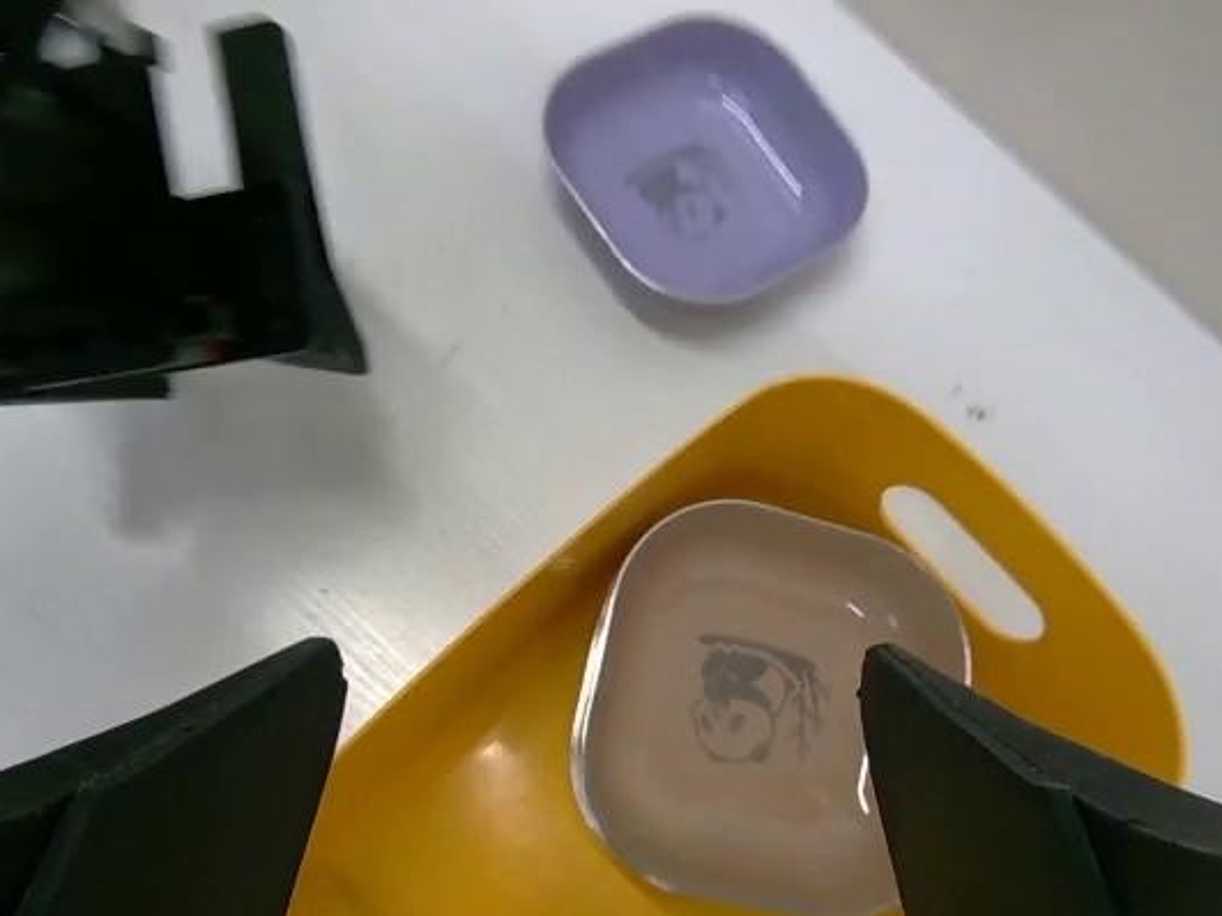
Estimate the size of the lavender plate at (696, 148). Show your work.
Physical size ≈ 14.0 cm
Edges: (622, 44), (787, 274)
Size in the image = √((787 - 622)² + (274 - 44)²) = 283 px
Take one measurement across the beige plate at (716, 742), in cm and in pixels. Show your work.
Physical size ≈ 14.5 cm
Edges: (705, 895), (824, 523)
Size in the image = √((824 - 705)² + (895 - 523)²) = 391 px
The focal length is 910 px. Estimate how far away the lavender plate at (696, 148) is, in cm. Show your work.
Depth = focal length · physical size / size in the image = 910 · 14.0 / 283 = 45.0 cm
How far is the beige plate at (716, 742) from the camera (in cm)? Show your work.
Depth = focal length · physical size / size in the image = 910 · 14.5 / 391 = 33.7 cm
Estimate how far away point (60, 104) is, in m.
0.231
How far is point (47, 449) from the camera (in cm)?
37.5
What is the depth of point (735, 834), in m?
0.344
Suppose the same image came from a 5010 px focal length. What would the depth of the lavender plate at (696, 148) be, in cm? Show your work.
Depth = focal length · physical size / size in the image = 5010 · 14.0 / 283 = 247.8 cm
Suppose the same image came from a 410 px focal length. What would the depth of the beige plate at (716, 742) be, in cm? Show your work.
Depth = focal length · physical size / size in the image = 410 · 14.5 / 391 = 15.2 cm
